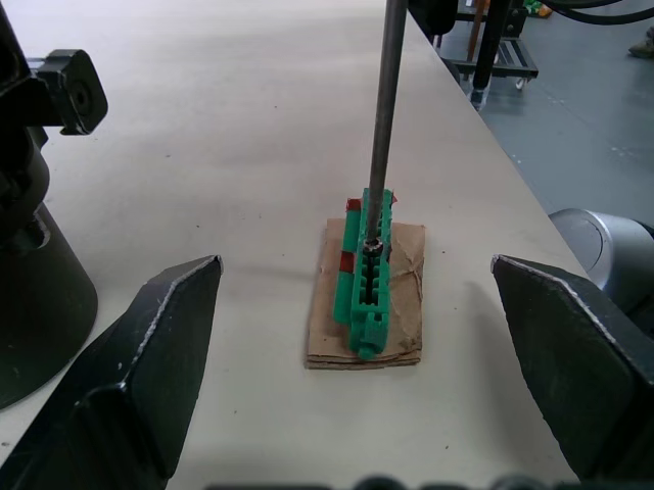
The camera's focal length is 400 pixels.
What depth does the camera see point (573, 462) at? 66 mm
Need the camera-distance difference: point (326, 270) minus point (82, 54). 39 mm
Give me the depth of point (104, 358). 60 mm
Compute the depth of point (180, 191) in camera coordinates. 134 mm
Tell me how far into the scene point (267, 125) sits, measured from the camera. 167 mm
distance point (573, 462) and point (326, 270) 66 mm
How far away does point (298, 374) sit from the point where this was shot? 90 mm
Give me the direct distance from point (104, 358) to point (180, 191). 83 mm
